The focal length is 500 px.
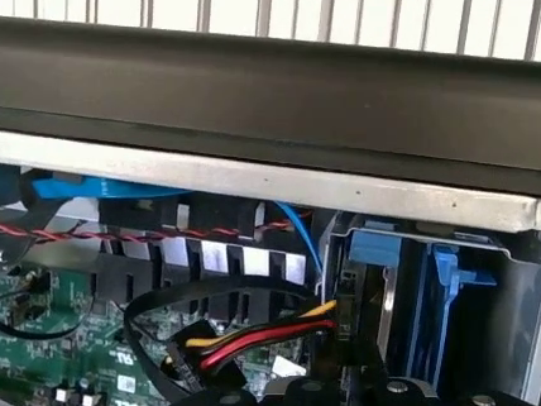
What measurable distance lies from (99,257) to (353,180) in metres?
0.16

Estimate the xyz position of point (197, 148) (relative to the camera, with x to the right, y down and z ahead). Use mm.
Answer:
(-22, -17, 158)

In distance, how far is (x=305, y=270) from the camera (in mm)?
230

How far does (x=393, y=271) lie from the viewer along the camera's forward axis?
0.18 m

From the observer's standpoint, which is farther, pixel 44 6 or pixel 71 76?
pixel 44 6

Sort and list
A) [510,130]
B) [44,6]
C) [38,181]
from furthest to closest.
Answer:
[44,6] → [38,181] → [510,130]

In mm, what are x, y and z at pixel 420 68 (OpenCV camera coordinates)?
(43, -39, 142)

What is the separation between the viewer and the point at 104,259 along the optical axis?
260 millimetres

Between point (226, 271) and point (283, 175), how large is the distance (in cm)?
10.3

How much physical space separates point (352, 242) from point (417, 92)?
53 millimetres

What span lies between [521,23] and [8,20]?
0.875 ft

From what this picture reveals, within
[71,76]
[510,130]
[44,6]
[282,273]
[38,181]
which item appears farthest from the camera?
[44,6]

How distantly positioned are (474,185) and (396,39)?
19.1cm

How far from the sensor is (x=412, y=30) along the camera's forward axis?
0.30 m

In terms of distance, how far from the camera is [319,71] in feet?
0.48

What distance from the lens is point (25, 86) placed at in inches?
6.63

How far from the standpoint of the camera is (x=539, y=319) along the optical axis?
146mm

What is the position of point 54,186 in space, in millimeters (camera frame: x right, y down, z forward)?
(-81, -6, 192)

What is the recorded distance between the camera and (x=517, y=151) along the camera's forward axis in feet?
0.44

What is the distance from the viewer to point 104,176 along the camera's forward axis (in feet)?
0.55

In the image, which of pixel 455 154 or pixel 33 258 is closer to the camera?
pixel 455 154

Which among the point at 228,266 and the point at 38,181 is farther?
the point at 228,266

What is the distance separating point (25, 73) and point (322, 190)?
0.343ft
